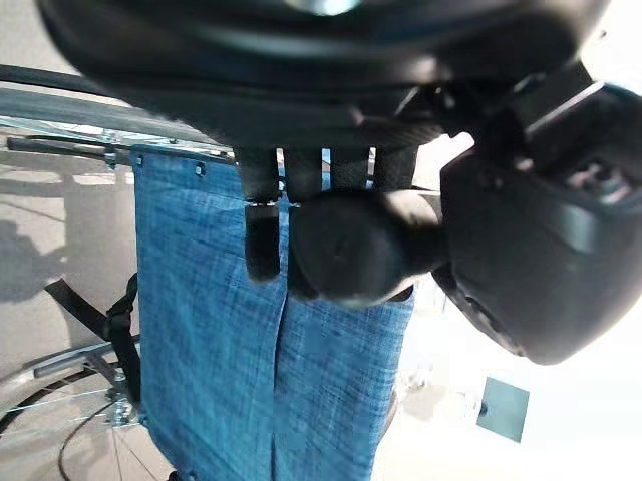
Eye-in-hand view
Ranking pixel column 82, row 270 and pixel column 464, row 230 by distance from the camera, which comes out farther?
pixel column 82, row 270

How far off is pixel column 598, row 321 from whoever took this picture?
60 millimeters

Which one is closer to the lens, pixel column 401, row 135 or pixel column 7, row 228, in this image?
pixel column 401, row 135

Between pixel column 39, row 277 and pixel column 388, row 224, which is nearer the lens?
pixel column 388, row 224

